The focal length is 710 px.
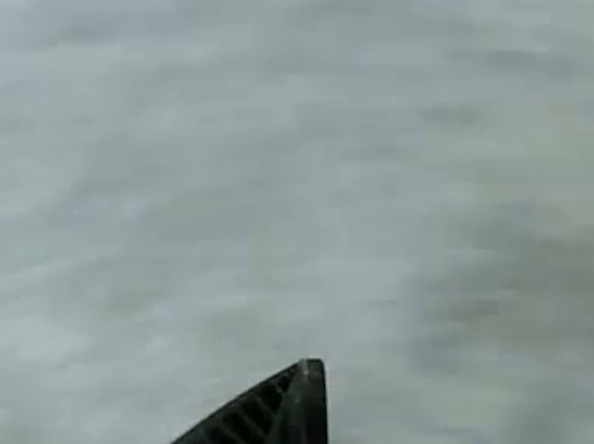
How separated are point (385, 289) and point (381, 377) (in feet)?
0.077

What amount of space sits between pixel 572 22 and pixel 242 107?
7.3 cm

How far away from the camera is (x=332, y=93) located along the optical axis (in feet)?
0.517

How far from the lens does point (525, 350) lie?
17.3 centimetres

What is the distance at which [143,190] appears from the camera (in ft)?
0.539

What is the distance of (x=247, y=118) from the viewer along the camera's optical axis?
6.28 inches

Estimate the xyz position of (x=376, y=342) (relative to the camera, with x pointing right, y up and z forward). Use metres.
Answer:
(0.019, -0.030, 0.173)

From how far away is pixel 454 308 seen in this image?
0.558 feet

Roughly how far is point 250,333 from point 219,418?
0.208 ft

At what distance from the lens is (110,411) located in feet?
0.584

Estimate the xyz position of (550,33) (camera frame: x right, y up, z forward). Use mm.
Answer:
(55, 41, 153)

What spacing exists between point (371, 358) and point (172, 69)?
3.21 inches

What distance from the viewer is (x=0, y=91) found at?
0.525 feet

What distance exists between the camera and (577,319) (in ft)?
0.560

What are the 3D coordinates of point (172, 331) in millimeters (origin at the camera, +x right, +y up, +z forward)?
(-30, -26, 173)

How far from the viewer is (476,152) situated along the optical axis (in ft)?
0.526

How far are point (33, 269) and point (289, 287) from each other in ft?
0.192

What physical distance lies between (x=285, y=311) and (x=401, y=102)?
0.183 feet
